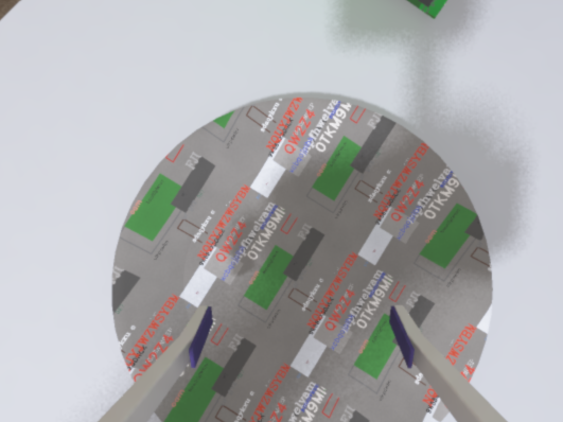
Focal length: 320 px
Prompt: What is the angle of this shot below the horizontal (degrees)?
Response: Roughly 85 degrees.

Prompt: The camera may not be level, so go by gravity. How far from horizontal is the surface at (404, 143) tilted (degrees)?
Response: Roughly 21 degrees.

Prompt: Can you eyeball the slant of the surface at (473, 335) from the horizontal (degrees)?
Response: Roughly 22 degrees.

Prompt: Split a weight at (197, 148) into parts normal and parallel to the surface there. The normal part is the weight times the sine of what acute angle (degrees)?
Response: Roughly 69 degrees.

